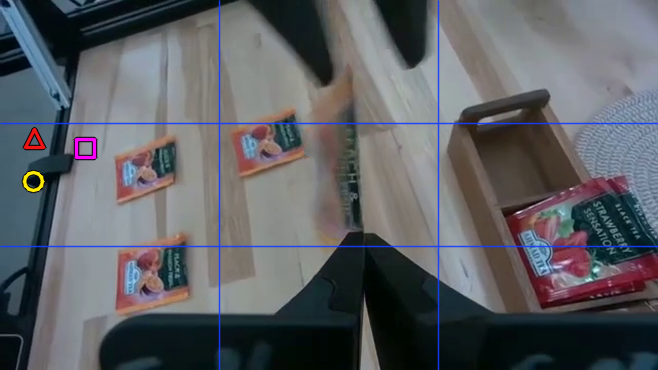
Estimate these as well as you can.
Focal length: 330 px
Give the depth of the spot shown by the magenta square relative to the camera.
41.5 cm
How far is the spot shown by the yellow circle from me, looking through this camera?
40.3 cm
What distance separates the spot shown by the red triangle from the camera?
43.8 cm
